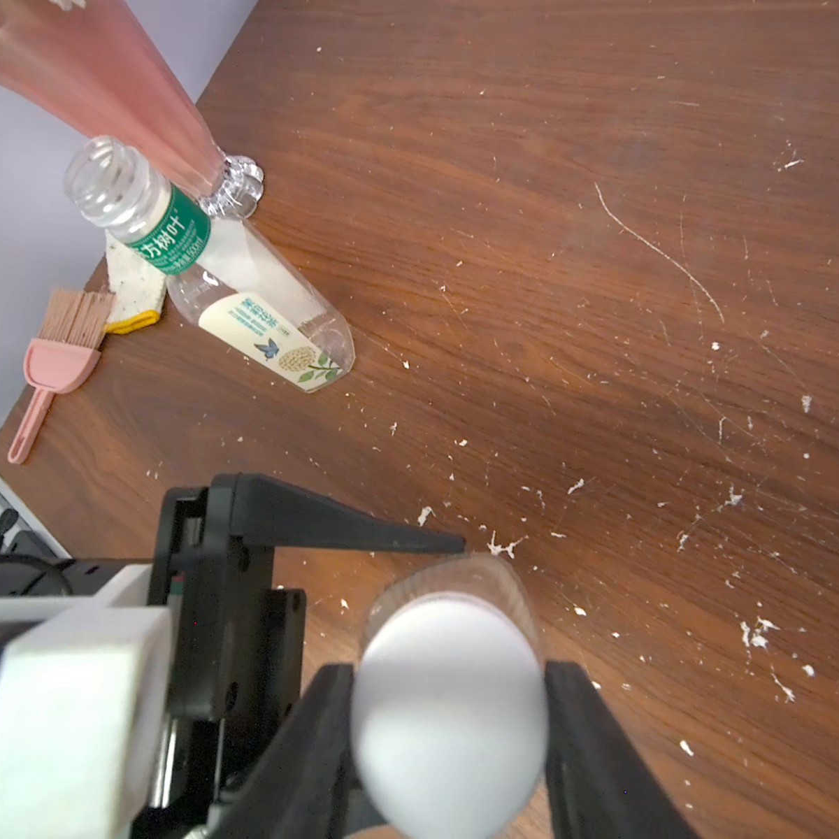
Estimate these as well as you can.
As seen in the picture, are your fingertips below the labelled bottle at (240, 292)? Yes.
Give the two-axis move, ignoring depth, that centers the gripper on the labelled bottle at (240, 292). Left: 11.8 cm and up: 2.6 cm.
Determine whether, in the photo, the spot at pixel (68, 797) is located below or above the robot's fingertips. Below.
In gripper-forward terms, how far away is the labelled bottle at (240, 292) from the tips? 22.7 cm.
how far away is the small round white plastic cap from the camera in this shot 8.3 cm.
